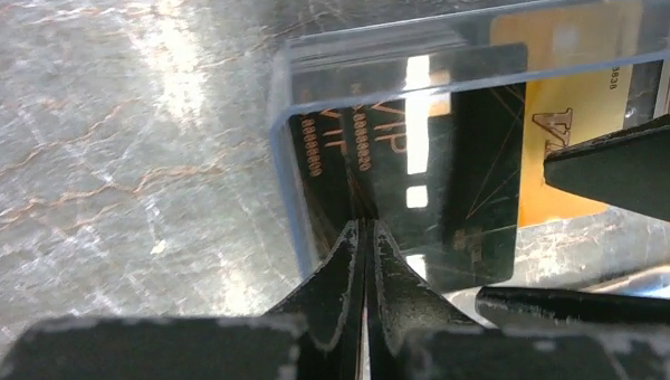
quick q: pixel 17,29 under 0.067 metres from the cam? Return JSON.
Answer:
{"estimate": false}
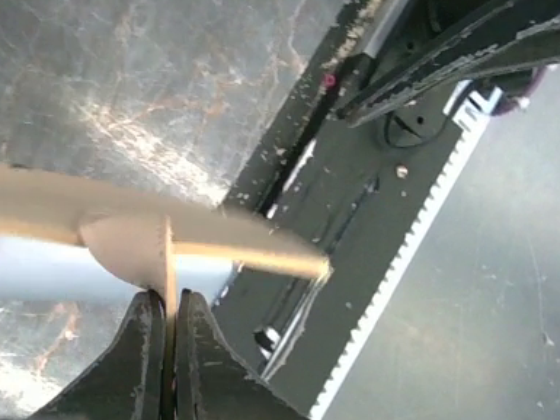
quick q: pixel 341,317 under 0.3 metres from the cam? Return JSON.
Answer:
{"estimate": false}
